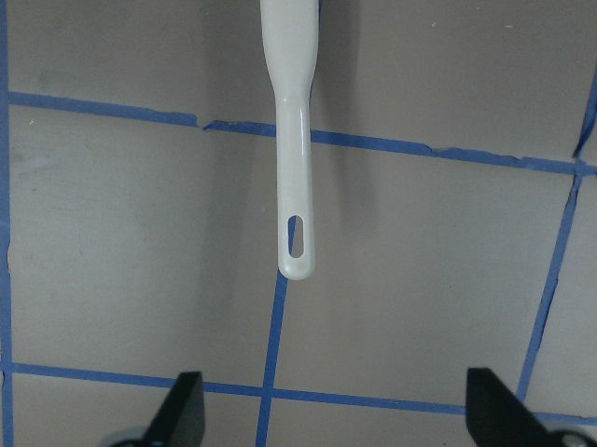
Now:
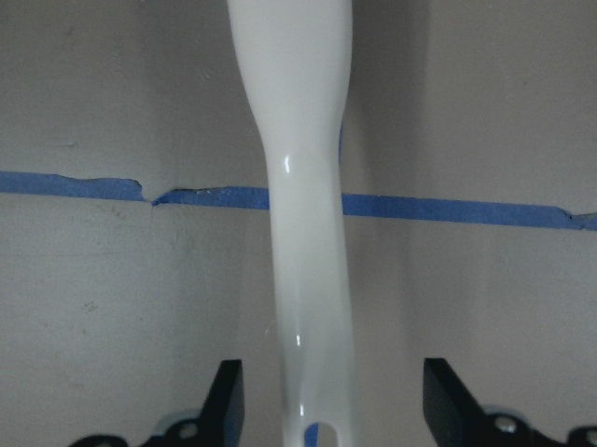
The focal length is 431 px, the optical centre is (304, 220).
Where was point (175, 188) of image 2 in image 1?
[216, 120]
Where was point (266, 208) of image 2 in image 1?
[267, 134]
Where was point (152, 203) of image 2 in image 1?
[202, 129]
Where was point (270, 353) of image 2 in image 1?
[264, 222]
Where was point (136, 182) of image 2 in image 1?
[194, 115]
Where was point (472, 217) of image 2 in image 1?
[379, 147]
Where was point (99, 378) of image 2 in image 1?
[160, 235]
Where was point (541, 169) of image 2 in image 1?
[416, 122]
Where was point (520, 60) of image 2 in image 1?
[406, 63]
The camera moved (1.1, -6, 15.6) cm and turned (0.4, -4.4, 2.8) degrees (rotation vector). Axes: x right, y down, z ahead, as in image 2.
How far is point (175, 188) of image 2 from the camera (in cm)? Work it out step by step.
Match in image 1: (216, 120)
Lens distortion: small
Corrected for the turn = (216, 120) rotated by (-0.4, 4.4, -2.8) degrees = (245, 128)
Shift in x = 245 - 175 = 70 px
Pixels from centre = 245 - 304 = -59 px
Depth = (focal length × move right - pixels from centre × move ahead) / shift = (431 × 1.1 - (-59) × 15.6) / 70 = (474.1 - (-920.4)) / 70 = 1394.5 / 70 = 19.9 cm
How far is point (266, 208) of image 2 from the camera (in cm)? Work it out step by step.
Match in image 1: (267, 134)
Lens distortion: small
Corrected for the turn = (267, 134) rotated by (-0.4, 4.4, -2.8) degrees = (296, 139)
Shift in y = 139 - 208 = -69 px
Pixels from centre = 139 - 220 = -81 px
Depth = (focal length × move down - pixels from centre × move ahead) / shift = (431 × (-6) - (-81) × 15.6) / (-69) = (-2586 - (-1263.6)) / (-69) = -1322.4 / (-69) = 19.2 cm
